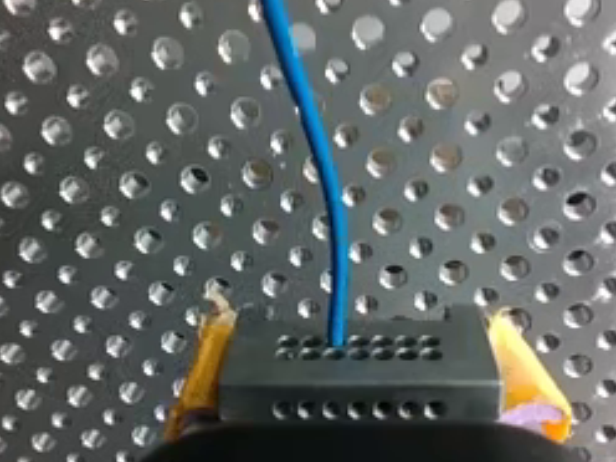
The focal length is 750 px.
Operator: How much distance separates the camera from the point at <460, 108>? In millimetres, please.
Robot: 223 mm
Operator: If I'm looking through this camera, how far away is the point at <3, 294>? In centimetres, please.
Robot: 26.7 cm
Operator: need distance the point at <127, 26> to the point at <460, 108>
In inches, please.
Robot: 4.0 in
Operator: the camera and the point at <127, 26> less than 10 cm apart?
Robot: Nope
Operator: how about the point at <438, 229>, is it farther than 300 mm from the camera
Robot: Nope
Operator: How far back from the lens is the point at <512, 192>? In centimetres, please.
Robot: 23.1 cm
